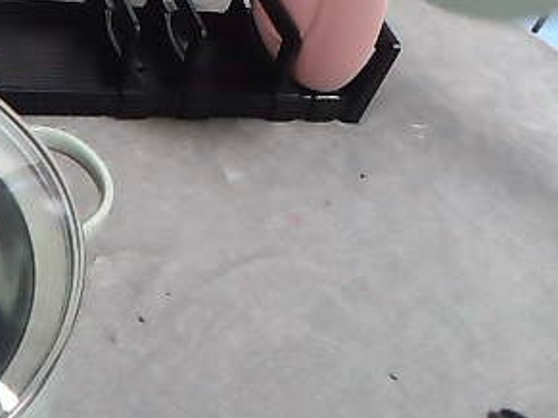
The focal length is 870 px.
<question>Depth reading at the spot at pixel (323, 223)? I need it in metres.</question>
<answer>0.643 meters</answer>
<question>Give me the depth of the black rack at (119, 58). I need it in metres.</question>
<answer>0.639 meters</answer>
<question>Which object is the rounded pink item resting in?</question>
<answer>The rounded pink item is resting in the black rack.</answer>
<question>How far apart are the black rack at (119, 58) and the spot at pixel (192, 73) in real space, point to point? I need it in metres.</question>
<answer>0.055 meters</answer>
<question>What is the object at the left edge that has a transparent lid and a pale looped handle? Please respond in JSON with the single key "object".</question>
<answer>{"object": "cooking pot"}</answer>
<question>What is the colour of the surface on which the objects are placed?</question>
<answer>Grey</answer>
